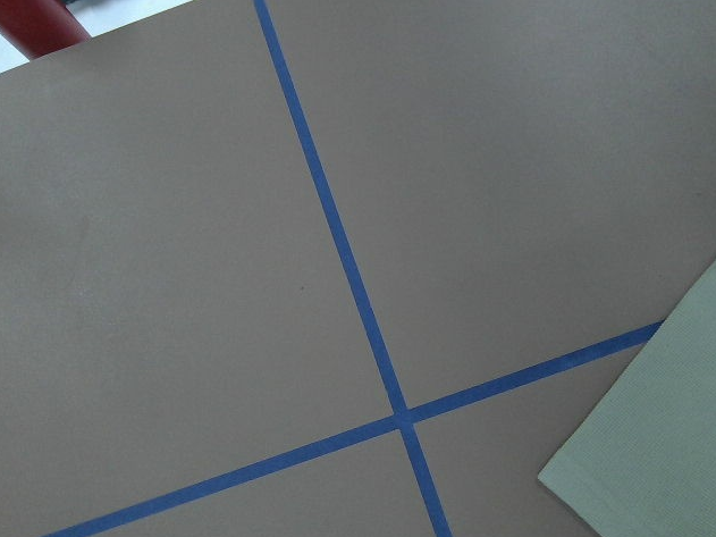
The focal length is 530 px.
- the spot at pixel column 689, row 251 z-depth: 37.4 cm
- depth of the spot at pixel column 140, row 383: 38.9 cm
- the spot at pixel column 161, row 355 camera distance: 39.2 cm
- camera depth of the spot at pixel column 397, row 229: 39.9 cm
